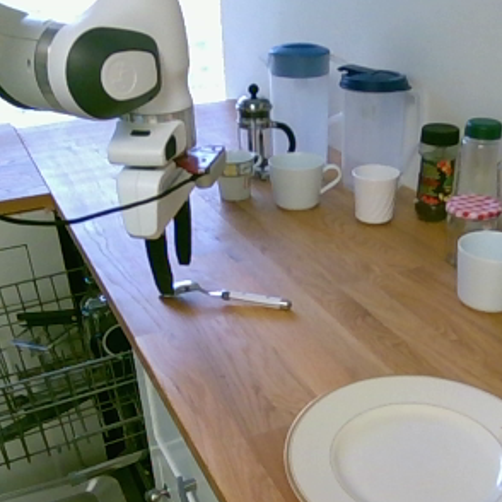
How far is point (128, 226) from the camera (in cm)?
73.1
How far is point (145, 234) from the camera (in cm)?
73.6
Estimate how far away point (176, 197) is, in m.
0.79
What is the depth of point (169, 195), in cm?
77.0
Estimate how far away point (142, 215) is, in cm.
72.3
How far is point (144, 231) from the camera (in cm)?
73.1
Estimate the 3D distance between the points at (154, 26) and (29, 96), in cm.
14.6
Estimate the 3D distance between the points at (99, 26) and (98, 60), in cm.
3.6
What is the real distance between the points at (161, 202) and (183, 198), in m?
0.08
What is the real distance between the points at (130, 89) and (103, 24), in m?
0.06
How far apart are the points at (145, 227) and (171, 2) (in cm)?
23.4
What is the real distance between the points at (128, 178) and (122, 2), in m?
0.17
